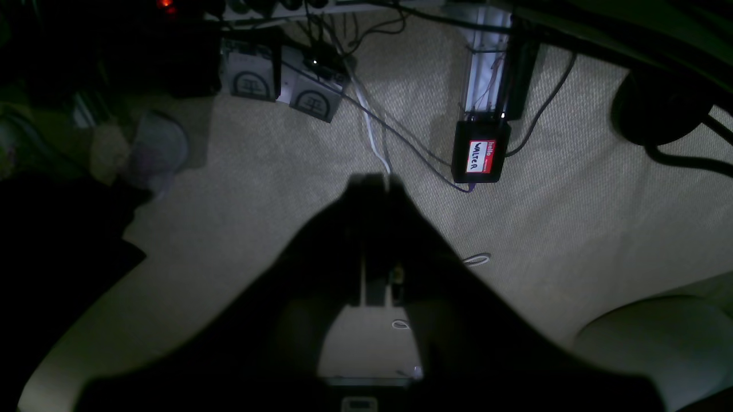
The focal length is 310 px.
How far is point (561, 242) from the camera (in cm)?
88.0
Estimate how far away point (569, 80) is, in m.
0.626
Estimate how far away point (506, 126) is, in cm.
62.5
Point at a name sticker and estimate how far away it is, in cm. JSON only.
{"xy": [480, 151], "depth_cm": 63.8}
